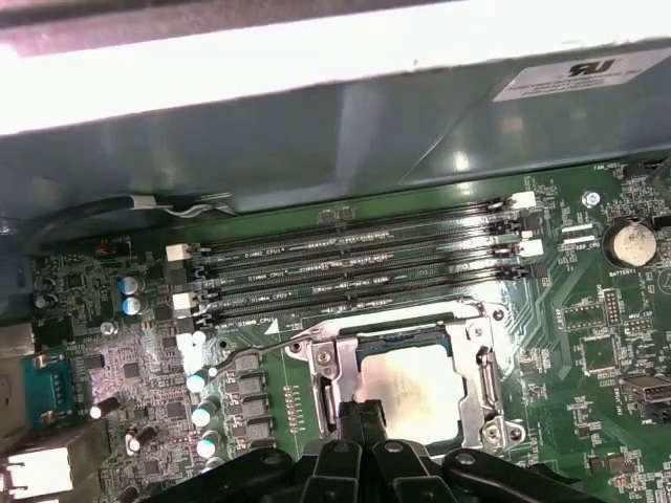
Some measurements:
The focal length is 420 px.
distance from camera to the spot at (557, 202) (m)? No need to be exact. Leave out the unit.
0.19
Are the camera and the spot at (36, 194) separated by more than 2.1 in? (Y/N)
Y
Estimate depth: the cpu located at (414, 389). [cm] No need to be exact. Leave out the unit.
18
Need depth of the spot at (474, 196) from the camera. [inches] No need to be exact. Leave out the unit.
8
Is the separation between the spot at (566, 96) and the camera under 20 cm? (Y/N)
Y
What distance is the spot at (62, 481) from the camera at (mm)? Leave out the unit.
159
